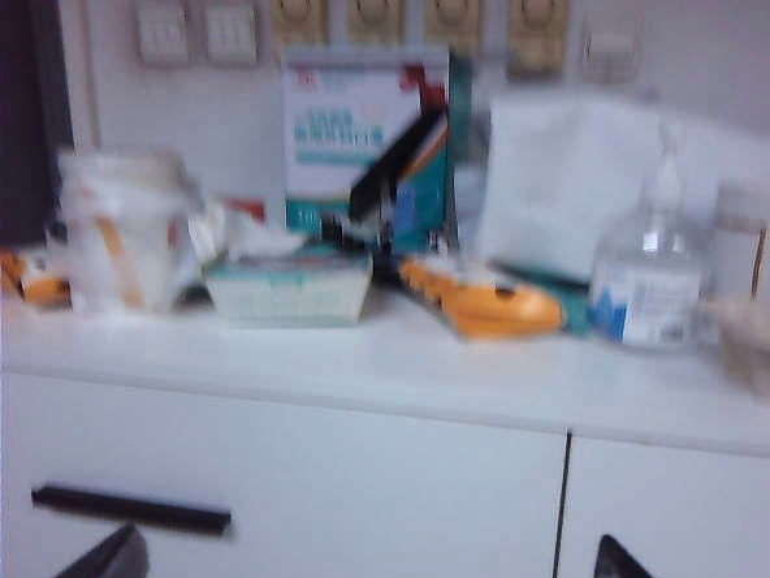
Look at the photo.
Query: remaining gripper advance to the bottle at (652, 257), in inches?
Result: 12.7 in from the fingertips.
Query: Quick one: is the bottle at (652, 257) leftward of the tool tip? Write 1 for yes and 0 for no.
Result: 0
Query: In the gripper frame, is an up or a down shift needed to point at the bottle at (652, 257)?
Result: Go down.
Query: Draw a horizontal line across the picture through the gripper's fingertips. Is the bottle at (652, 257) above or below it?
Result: In the picture, the bottle at (652, 257) is above the gripper's fingertips.
